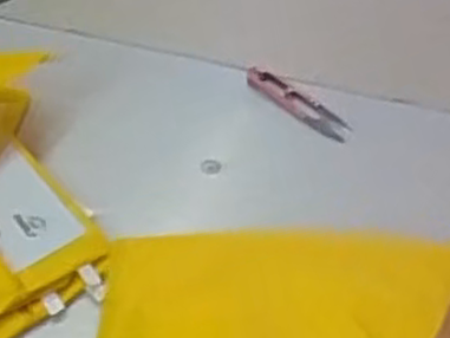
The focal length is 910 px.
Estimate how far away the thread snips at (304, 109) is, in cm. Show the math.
Opposite edges: (247, 70), (345, 136)
Actual size ≈ 9.6 cm
Apparent size = √((345 − 247)² + (136 − 70)²) = 118 px
Depth = focal length × actual size / apparent size = 910 × 9.6 / 118 = 74.0 cm
